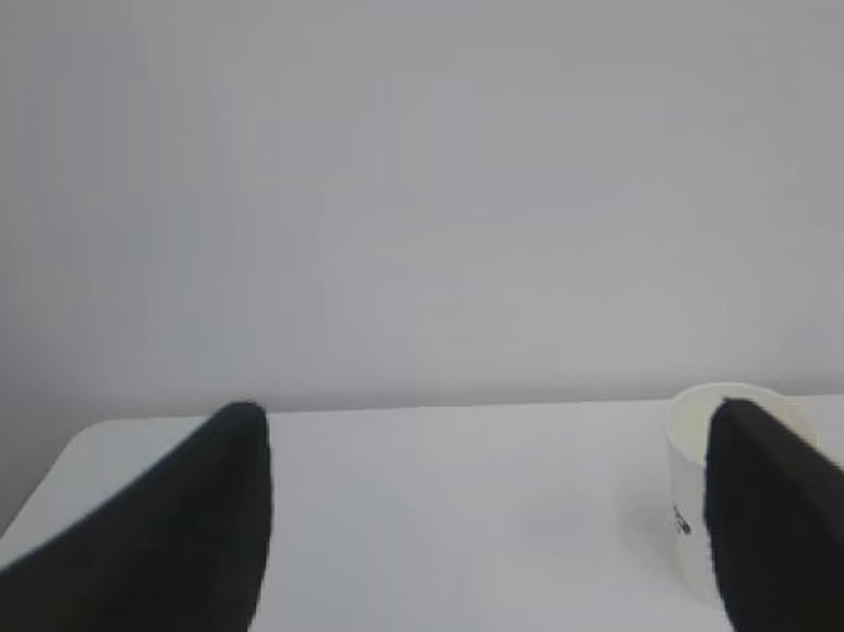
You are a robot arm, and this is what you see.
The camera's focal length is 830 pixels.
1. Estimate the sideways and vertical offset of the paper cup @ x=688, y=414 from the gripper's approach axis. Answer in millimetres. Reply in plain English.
To line the gripper up with the paper cup @ x=688, y=414 in its own frame, it should move 124mm to the right and 201mm down.
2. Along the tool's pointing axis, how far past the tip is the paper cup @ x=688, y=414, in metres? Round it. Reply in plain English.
Ignoring sideways offset, the paper cup @ x=688, y=414 is ahead of the fingertips along the gripper's pointing direction by 0.33m.
